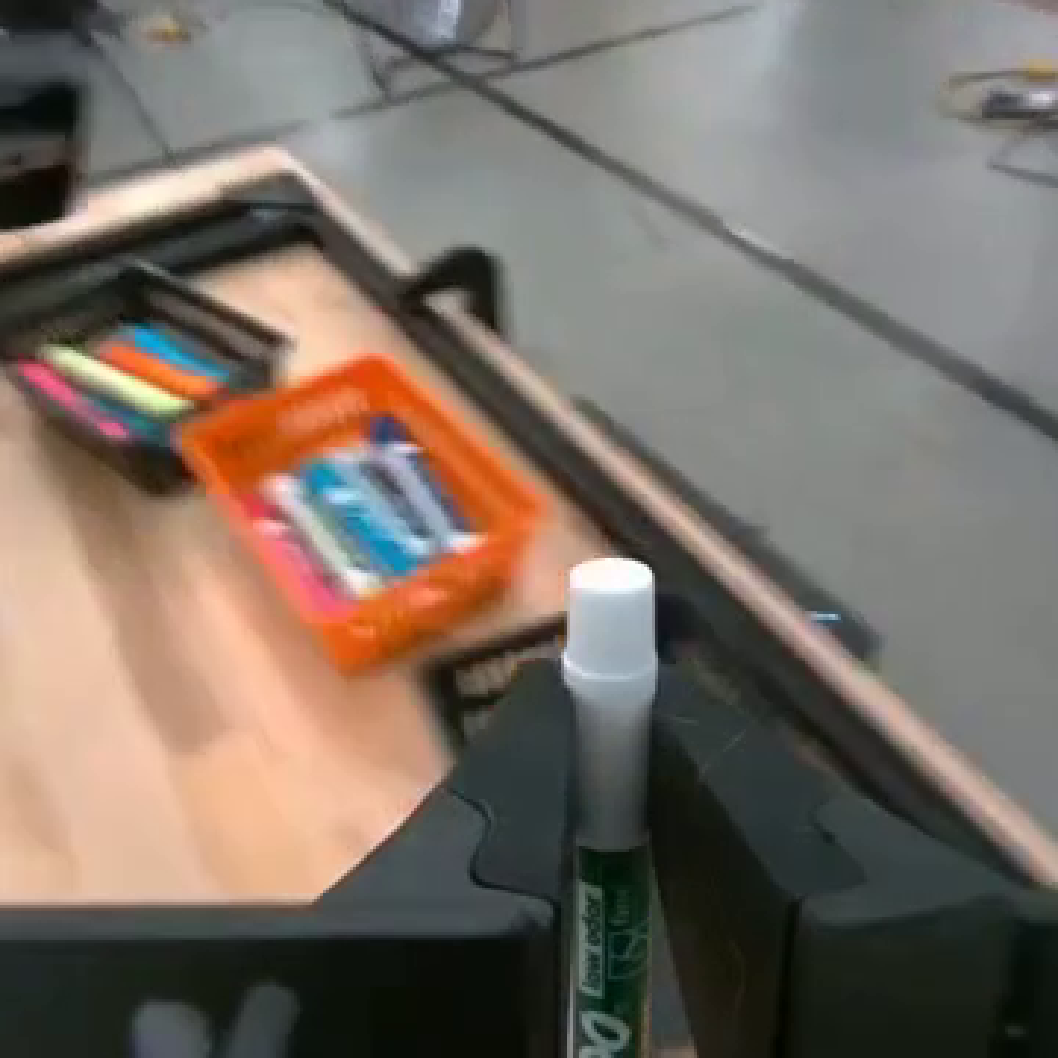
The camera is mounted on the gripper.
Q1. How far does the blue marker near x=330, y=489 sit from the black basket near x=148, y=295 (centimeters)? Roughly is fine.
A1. My estimate is 22 centimeters.

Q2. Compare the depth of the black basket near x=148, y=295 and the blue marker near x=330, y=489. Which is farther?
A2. It would be the black basket.

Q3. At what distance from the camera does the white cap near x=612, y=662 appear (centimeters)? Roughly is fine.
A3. 10 centimeters or so.

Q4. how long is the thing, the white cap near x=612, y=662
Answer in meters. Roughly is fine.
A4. Looks like 0.03 meters.

